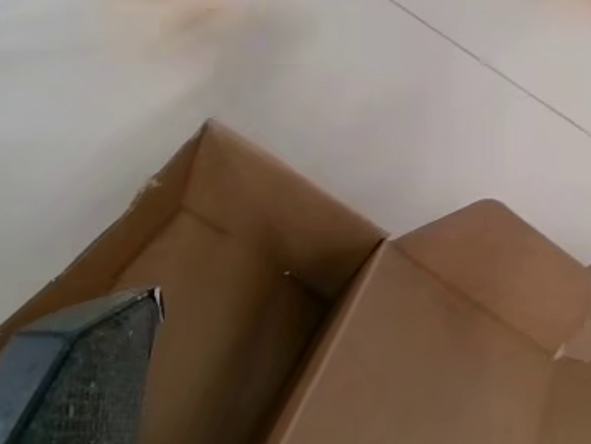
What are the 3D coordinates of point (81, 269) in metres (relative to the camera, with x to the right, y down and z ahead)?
(-0.074, 0.017, 0.237)

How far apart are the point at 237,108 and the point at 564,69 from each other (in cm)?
22.5

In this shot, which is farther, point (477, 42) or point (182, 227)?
point (477, 42)

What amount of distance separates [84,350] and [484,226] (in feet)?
0.658

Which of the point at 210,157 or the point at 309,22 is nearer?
the point at 210,157

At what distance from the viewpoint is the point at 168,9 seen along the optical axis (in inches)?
20.52

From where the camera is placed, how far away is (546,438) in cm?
24.7

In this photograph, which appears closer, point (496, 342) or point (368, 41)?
point (496, 342)

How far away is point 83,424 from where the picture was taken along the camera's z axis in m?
0.075

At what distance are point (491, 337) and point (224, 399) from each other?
11.2cm

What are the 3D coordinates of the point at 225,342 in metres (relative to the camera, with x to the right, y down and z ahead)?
(-0.029, 0.050, 0.278)

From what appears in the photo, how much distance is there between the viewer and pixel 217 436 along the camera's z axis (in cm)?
25.3

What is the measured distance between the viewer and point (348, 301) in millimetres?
254

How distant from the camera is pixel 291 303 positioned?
29.6cm

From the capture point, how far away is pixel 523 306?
26.8 centimetres

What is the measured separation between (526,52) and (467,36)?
4.6 cm

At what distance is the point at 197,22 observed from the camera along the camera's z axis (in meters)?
0.505

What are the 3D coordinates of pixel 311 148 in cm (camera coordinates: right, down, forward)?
(1.0, -4.2, 39.1)

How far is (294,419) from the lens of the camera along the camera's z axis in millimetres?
211

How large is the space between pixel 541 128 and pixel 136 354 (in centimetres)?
35.8

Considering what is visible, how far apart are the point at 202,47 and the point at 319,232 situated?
246mm
